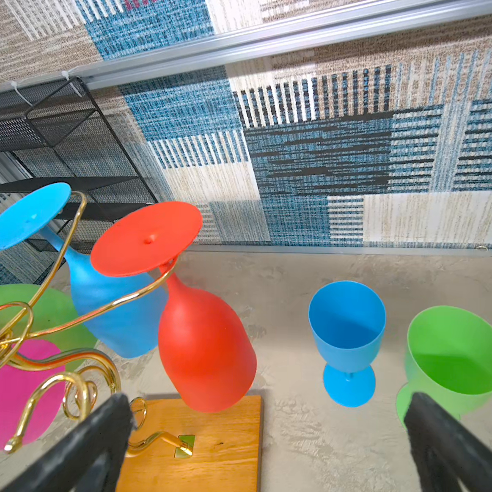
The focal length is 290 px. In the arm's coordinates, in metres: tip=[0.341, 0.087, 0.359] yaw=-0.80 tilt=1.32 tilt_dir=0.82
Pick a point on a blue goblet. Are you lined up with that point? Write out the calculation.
Blue goblet: at (345, 312)
Spot straight below the gripper: below the picture
Error right in the picture: about 0.057 m
Error up in the picture: about 0.188 m
Picture right, in the arm's axes = (cos(yaw), sin(yaw)) = (cos(-0.80), sin(-0.80)) = (0.697, -0.717)
Picture up, in the arm's axes = (-sin(yaw), cos(yaw)) = (0.717, 0.697)
Move = error right * picture right + error up * picture up = 0.057 * (0.697, -0.717) + 0.188 * (0.717, 0.697) = (0.175, 0.090) m
Target = tip + move = (0.341, 0.087) + (0.175, 0.090) = (0.516, 0.177) m
Length of the move = sqrt(0.175^2 + 0.090^2) = 0.197 m
Lined up (within 0.02 m)? 0.197 >= 0.02, so no
